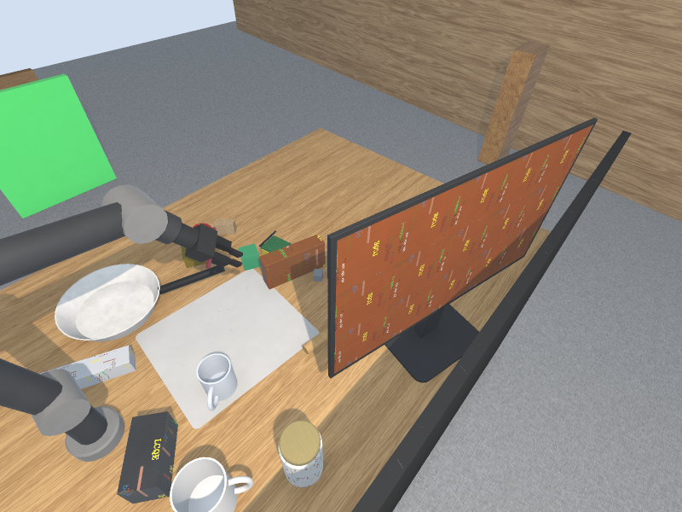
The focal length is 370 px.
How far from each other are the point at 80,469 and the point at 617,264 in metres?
2.500

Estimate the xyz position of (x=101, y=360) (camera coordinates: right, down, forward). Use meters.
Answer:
(-0.531, 0.231, 0.827)

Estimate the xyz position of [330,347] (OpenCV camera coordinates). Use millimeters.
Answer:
(-18, 157, 643)

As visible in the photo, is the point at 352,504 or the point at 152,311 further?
the point at 152,311

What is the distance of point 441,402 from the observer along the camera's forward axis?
17.92 inches

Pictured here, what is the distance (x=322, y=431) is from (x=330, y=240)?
0.492 meters

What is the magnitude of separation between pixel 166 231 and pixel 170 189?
2.046 metres

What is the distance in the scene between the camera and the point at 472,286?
0.875m

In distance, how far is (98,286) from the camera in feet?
3.312

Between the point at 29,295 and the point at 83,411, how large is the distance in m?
0.552

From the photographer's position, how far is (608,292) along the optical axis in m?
1.954

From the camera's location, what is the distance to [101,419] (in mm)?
720

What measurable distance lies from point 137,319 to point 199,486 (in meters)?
0.447

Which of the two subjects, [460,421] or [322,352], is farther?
[460,421]

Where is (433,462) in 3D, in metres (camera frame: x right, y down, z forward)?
(0.339, 0.754, 1.370)

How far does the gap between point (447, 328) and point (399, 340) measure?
5.07 inches

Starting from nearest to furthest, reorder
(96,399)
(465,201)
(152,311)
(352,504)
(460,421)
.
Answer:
(465,201) < (352,504) < (96,399) < (152,311) < (460,421)

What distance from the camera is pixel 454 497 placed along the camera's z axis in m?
1.295

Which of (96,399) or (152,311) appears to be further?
(152,311)

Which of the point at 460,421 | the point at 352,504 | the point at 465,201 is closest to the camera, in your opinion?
the point at 465,201

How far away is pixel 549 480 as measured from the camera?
1.338 m

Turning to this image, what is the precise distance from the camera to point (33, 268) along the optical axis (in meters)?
0.507

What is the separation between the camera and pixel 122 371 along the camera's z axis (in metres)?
0.838
